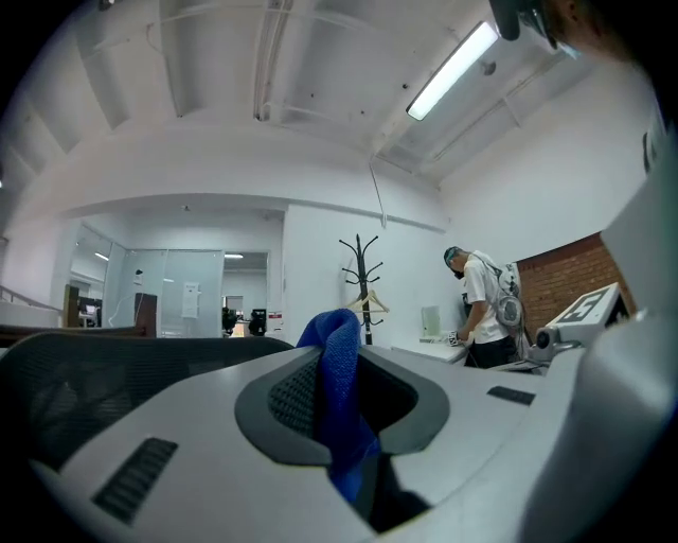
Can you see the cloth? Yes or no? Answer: yes
